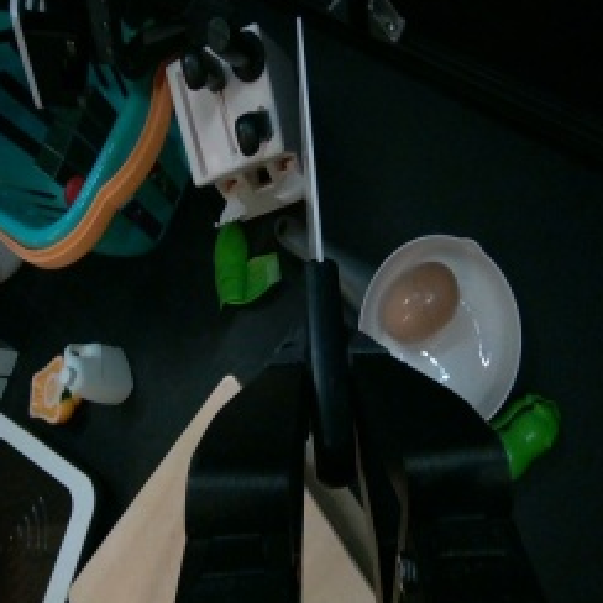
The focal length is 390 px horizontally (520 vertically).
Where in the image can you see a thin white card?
(305,132)

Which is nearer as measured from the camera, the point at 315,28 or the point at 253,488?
the point at 253,488

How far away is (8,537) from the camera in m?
0.337

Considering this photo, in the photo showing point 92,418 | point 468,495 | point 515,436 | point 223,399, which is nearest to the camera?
point 468,495

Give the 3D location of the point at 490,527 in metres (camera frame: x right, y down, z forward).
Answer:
(0.035, 0.032, 0.071)

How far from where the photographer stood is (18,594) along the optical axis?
32.4 cm

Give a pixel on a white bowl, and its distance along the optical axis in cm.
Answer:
[441, 312], 27.9 cm

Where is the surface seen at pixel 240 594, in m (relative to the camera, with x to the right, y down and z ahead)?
(-0.010, 0.038, 0.066)

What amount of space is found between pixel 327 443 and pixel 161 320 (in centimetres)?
30.8

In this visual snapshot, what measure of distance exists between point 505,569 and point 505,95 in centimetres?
32.8

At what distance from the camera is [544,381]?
0.279 m

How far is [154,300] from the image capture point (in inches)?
14.96

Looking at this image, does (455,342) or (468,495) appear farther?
(455,342)

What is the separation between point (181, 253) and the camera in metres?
0.382

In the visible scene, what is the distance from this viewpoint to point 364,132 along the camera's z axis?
35.5cm

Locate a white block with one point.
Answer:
[238,119]

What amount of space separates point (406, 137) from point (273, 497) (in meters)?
0.319

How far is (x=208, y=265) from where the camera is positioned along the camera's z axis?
37.1 centimetres

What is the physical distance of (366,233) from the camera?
33.6 cm

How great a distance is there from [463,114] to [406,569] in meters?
0.324
